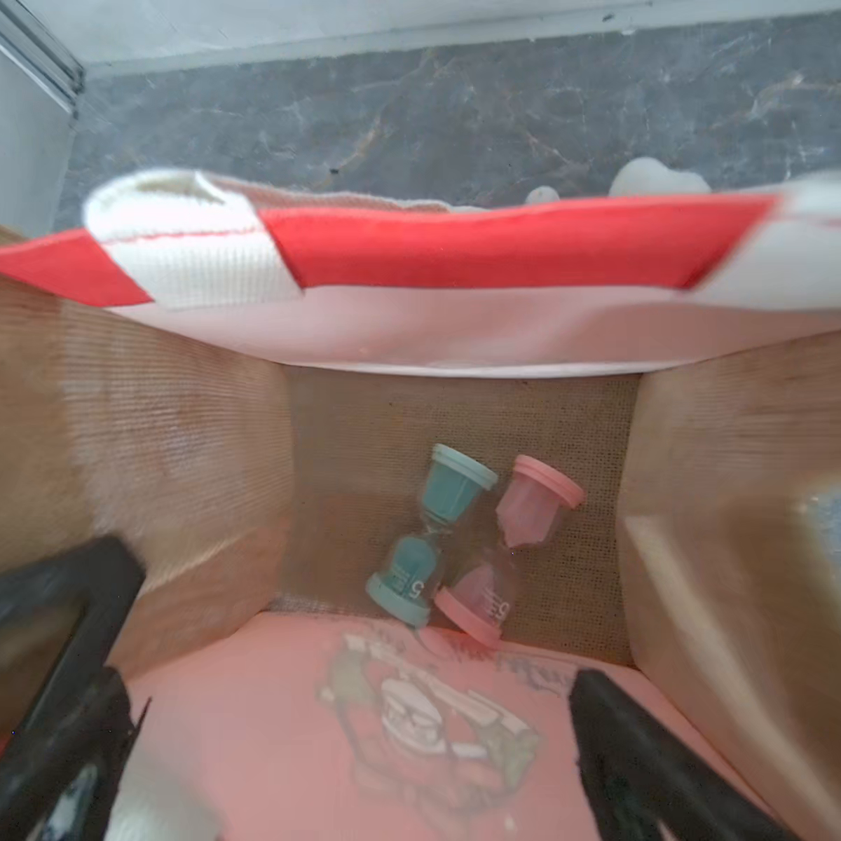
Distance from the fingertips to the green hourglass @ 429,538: 232 millimeters.
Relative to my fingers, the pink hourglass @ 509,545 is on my right.
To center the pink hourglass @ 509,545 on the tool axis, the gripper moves 94 millimeters right and 115 millimeters down.
